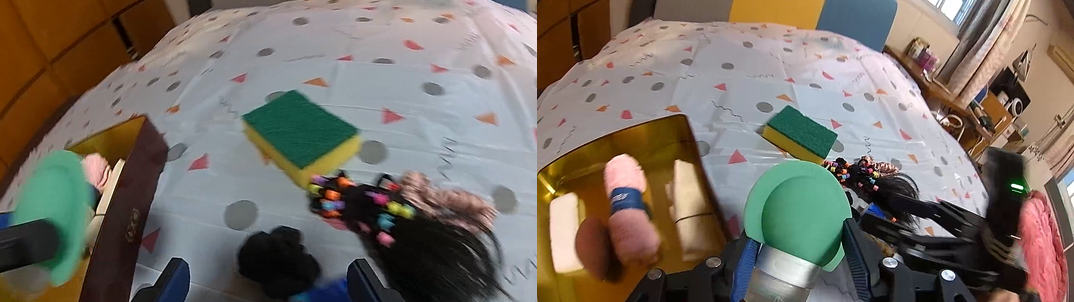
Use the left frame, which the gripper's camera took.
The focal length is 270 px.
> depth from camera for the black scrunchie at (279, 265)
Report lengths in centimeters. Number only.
16.9
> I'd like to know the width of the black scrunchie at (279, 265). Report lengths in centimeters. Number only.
4.4
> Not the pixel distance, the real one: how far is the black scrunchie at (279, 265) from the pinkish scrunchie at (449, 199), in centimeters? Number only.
14.1
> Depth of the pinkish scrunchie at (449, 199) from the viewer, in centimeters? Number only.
17.7
